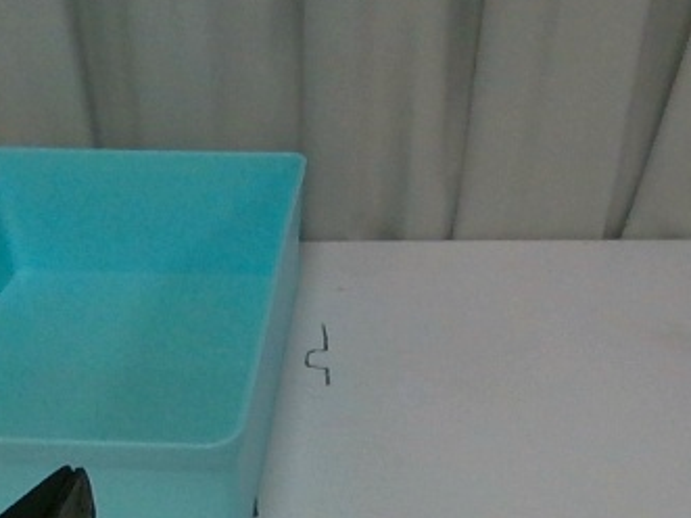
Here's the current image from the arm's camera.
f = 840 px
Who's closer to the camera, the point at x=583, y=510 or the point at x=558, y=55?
It looks like the point at x=583, y=510 is nearer.
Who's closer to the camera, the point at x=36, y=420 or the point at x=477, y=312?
It looks like the point at x=36, y=420 is nearer.
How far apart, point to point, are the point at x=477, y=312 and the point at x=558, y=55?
Estimated: 18.9 cm.
